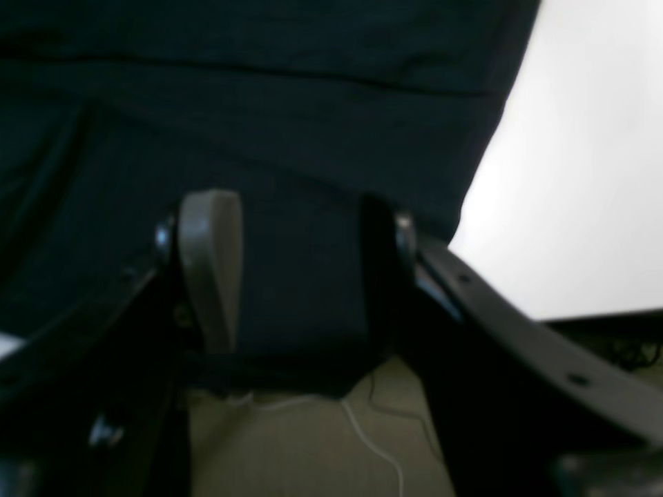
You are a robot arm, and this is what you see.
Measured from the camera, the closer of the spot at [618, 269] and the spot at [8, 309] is the spot at [8, 309].
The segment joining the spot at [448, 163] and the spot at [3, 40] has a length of 0.217 m.
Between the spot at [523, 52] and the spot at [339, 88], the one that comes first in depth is the spot at [339, 88].
